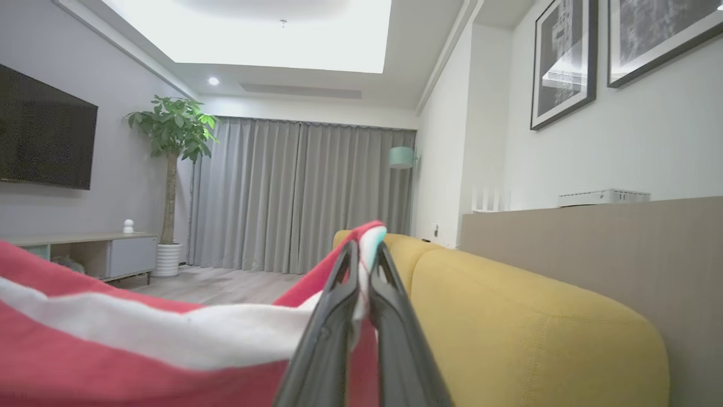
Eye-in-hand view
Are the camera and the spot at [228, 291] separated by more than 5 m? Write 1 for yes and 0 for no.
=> 0
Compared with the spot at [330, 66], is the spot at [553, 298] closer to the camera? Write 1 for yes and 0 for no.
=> 1
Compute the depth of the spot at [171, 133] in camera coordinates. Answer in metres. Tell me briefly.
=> The depth is 2.89 m.
